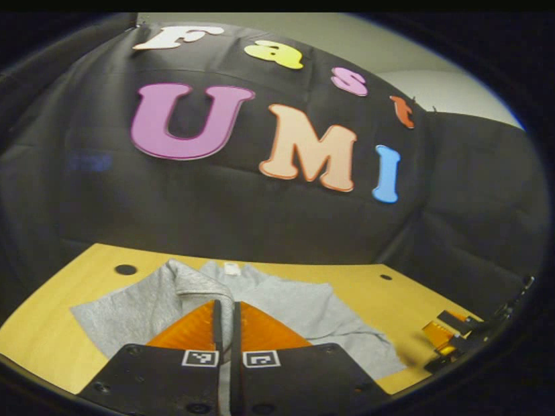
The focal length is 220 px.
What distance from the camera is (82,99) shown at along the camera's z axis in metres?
0.334

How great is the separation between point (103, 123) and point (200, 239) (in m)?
0.472

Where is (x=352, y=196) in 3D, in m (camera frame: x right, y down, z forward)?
(0.271, -0.050, 0.737)

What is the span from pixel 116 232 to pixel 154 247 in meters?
0.122

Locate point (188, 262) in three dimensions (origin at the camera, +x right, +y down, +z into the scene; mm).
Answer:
(-243, 173, 537)

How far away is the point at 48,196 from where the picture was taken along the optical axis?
0.330m

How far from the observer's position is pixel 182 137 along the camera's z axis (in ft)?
1.577

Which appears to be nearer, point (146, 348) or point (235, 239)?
point (146, 348)

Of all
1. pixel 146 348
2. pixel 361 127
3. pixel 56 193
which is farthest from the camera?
pixel 361 127

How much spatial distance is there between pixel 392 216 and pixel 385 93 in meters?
0.634

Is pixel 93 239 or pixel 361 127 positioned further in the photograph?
pixel 361 127

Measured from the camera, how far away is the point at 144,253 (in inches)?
19.45

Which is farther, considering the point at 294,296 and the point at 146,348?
the point at 294,296

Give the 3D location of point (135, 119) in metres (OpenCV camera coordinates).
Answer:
(-0.346, -0.271, 0.419)

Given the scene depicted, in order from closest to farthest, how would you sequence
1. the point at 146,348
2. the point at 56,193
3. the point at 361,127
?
1. the point at 146,348
2. the point at 56,193
3. the point at 361,127

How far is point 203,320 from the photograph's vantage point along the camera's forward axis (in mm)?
93

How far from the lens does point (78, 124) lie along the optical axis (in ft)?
1.137

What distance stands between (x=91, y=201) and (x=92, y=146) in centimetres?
17.3

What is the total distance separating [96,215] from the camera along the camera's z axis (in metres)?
0.425

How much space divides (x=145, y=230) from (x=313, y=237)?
52.9 cm

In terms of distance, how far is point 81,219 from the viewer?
0.403 m

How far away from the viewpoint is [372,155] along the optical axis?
0.755 metres

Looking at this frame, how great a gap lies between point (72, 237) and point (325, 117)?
35.44 inches
